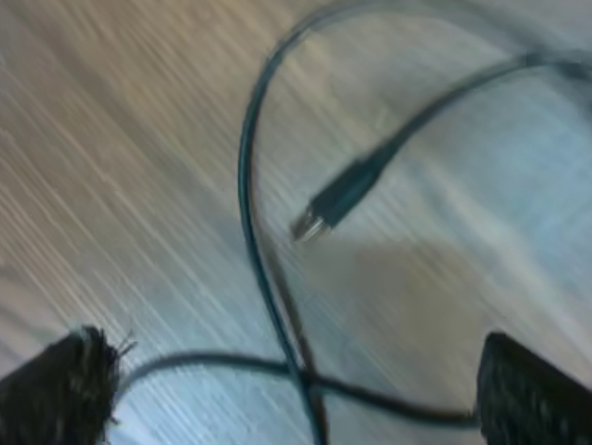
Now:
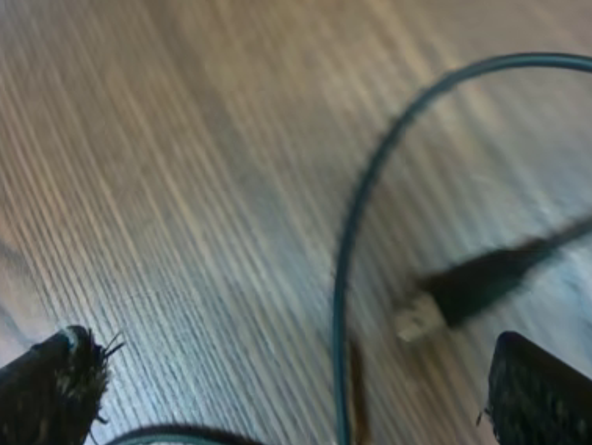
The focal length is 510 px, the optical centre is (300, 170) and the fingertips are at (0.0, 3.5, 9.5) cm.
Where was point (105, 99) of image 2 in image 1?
[38, 130]
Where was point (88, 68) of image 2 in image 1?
[18, 109]
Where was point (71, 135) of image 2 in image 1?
[20, 164]
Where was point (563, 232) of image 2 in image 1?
[394, 138]
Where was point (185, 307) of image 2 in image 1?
[145, 272]
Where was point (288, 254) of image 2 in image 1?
[207, 206]
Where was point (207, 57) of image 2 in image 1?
[108, 75]
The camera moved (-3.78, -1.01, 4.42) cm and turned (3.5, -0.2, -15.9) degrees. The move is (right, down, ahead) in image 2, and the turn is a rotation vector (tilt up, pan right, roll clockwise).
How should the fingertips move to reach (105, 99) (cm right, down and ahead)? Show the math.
In image 1: (38, 130)
Lens distortion: small
With the camera's turn undone = (38, 130) rotated by (-3.5, 0.2, 15.9) degrees = (59, 92)
Parallax in x = 59 - 105 = -46 px
Pixels from centre = 59 - 300 = -241 px
Depth = (focal length × move right - pixels from centre × move ahead) / parallax = (510 × (-3.78) - (-241) × 4.42) / (-46) = (-1927.8 - (-1065.22)) / (-46) = -862.58 / (-46) = 18.8 cm
Right of the camera = (x - centre x) × depth / focal length = (105 - 300) × 18.8 / 510 = -7.2 cm
Down from the camera = (y - centre y) × depth / focal length = (99 - 170) × 18.8 / 510 = -2.6 cm
From the fingertips = (right, down, depth) - fingertips = (-7.2, -2.6, 18.8) - (0.0, 3.5, 9.5) = (-7.2, -6.1, 9.3) cm
Would closing now pinch that exact spot? no
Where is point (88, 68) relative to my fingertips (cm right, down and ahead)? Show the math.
In image 1: (18, 109)
Lens distortion: small
With the camera's turn undone = (18, 109) rotated by (-3.5, 0.2, 15.9) degrees = (46, 66)
Parallax in x = 46 - 88 = -42 px
Pixels from centre = 46 - 300 = -254 px
Depth = (focal length × move right - pixels from centre × move ahead) / parallax = (510 × (-3.78) - (-254) × 4.42) / (-42) = (-1927.8 - (-1122.68)) / (-42) = -805.12 / (-42) = 19.2 cm
Right of the camera = (x - centre x) × depth / focal length = (88 - 300) × 19.2 / 510 = -8.0 cm
Down from the camera = (y - centre y) × depth / focal length = (68 - 170) × 19.2 / 510 = -3.8 cm
From the fingertips = (right, down, depth) - fingertips = (-8.0, -3.8, 19.2) - (0.0, 3.5, 9.5) = (-8.0, -7.3, 9.7) cm
Would closing now pinch that exact spot? no
